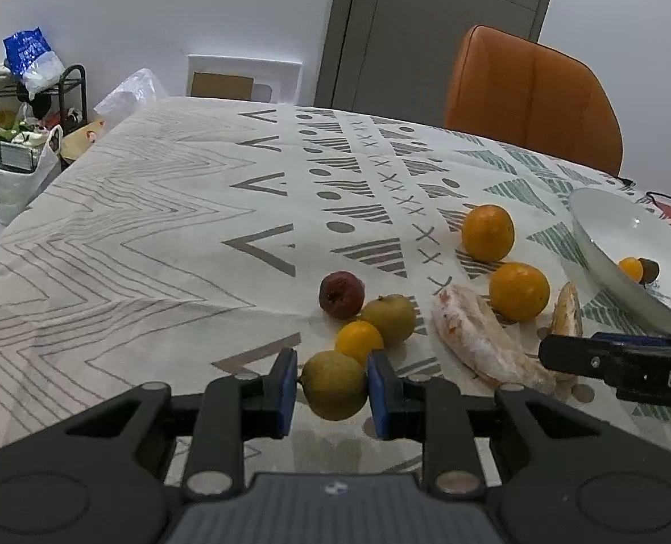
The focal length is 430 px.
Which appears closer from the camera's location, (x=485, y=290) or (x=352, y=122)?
(x=485, y=290)

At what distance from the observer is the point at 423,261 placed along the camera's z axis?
27.7cm

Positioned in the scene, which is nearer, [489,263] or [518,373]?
[518,373]

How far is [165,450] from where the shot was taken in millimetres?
81

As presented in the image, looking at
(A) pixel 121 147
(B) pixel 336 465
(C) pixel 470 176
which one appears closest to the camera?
(B) pixel 336 465

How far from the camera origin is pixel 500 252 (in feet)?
0.924

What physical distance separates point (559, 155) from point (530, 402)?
895 millimetres

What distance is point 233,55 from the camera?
145.8 cm

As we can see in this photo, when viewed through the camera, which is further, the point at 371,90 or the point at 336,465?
the point at 371,90

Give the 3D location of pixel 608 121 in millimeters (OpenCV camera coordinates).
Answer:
(601, -326, 744)

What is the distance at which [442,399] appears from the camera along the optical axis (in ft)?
0.301

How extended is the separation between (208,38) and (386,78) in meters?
0.728

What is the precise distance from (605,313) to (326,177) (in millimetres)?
247

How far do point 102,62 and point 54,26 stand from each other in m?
0.297

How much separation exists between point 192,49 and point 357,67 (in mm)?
658

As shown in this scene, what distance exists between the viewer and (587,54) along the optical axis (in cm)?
117.8

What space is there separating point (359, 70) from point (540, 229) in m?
1.418

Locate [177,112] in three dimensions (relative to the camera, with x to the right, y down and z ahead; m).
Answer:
(-0.173, -0.174, 0.418)

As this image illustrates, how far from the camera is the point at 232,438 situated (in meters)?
0.073

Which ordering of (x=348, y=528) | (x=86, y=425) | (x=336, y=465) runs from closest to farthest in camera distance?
(x=348, y=528), (x=86, y=425), (x=336, y=465)

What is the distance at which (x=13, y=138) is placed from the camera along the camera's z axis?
46.16 inches

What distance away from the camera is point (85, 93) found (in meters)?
1.437

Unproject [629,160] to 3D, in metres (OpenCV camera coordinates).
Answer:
(0.908, -0.335, 1.040)
